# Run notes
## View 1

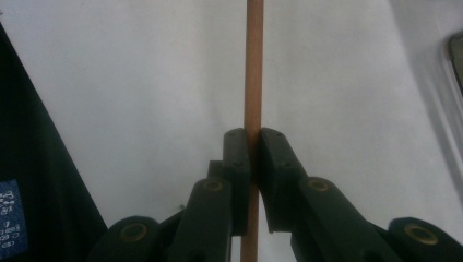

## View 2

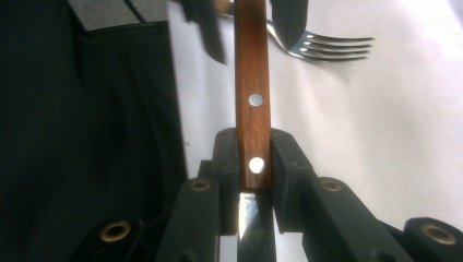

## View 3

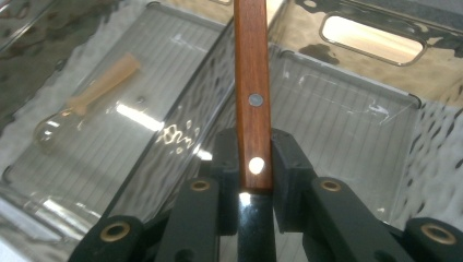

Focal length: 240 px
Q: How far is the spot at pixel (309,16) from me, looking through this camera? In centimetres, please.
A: Roughly 22.1 cm from the viewpoint.
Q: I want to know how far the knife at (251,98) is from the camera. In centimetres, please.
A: 8.5 cm.
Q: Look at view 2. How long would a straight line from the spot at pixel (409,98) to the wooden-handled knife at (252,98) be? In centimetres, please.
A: It's about 13.6 cm.
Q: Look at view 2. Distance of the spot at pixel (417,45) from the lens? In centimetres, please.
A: Close to 17.1 cm.
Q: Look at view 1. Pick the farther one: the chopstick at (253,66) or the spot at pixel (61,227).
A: It's the spot at pixel (61,227).
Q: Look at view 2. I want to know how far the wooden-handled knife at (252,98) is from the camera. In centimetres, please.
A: About 8.6 cm from the camera.
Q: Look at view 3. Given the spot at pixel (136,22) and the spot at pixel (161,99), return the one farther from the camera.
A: The more distant is the spot at pixel (136,22).
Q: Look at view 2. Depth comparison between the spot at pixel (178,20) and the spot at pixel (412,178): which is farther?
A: It would be the spot at pixel (178,20).
